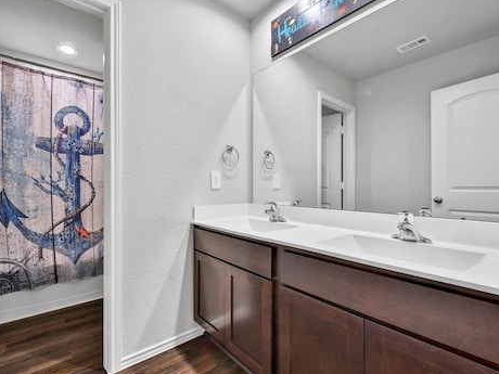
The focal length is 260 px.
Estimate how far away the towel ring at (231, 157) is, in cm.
202.5
